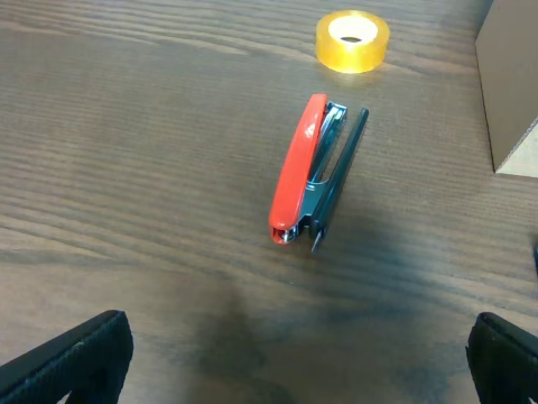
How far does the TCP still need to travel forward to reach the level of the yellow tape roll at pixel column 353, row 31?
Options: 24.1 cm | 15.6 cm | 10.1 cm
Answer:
24.1 cm
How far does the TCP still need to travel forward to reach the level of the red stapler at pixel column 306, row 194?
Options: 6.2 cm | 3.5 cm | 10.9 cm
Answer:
10.9 cm
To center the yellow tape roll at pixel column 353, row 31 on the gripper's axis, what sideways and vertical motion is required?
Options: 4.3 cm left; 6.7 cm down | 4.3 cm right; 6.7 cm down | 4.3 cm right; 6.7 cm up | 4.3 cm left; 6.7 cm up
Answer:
4.3 cm right; 6.7 cm up
